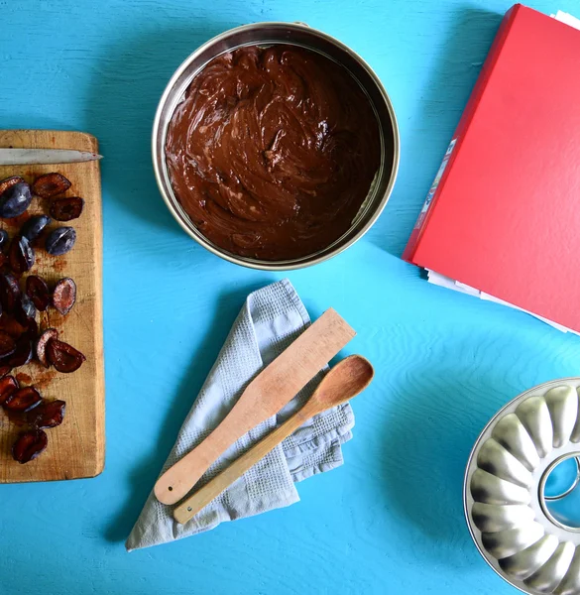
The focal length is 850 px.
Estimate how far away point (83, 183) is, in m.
0.942
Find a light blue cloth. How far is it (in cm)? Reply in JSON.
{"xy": [215, 403], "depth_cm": 98.0}
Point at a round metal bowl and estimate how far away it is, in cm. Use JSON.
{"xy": [323, 49], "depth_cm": 90.4}
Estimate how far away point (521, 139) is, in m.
0.958
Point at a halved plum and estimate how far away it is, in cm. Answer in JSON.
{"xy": [44, 344], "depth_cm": 94.6}
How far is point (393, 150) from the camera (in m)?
0.900
